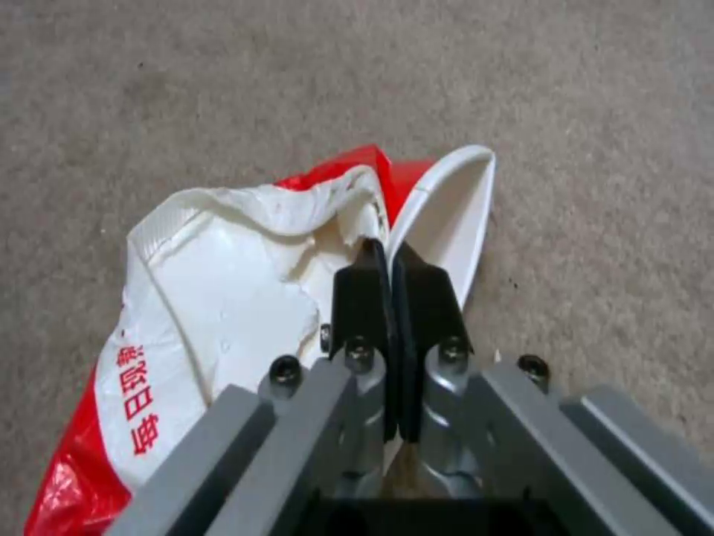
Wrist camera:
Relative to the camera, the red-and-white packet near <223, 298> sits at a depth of 0.143 m.
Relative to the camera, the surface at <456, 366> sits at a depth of 0.087 m.
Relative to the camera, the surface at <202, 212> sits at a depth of 0.151 m.
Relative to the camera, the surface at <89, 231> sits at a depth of 0.154 m.
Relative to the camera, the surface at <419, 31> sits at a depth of 0.241 m.
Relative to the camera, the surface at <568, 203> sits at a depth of 0.180 m.
